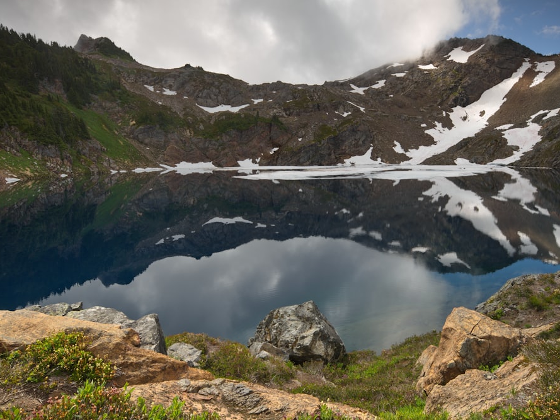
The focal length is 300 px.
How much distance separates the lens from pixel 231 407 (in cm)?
648

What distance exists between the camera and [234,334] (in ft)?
57.6

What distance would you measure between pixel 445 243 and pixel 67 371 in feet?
109

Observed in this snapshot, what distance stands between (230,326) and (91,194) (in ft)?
204

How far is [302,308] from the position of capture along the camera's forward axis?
52.2 ft

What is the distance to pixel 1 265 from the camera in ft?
91.2

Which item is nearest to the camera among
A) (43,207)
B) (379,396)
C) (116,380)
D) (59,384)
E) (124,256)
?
(59,384)

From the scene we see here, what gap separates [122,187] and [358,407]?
81620mm

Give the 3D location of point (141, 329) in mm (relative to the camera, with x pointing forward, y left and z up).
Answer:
(11830, 5252, -4539)

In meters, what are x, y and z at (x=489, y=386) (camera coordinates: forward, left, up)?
(7.12, -5.03, -4.24)

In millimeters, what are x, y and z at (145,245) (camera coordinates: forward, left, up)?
(35195, 15131, -4017)

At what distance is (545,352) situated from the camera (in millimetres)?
6653

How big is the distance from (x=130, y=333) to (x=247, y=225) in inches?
1366

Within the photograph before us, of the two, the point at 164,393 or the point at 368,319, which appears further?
the point at 368,319

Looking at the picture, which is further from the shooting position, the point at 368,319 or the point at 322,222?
the point at 322,222

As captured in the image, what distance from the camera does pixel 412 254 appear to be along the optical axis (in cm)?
2900

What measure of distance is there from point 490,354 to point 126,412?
391 inches

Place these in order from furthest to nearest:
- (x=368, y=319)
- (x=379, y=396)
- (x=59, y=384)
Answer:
1. (x=368, y=319)
2. (x=379, y=396)
3. (x=59, y=384)

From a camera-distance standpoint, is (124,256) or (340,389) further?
(124,256)

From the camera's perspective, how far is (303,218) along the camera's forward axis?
46.4 m

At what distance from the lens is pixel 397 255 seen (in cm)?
2904

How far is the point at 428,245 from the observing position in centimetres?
3106

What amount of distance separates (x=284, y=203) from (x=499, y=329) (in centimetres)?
4871
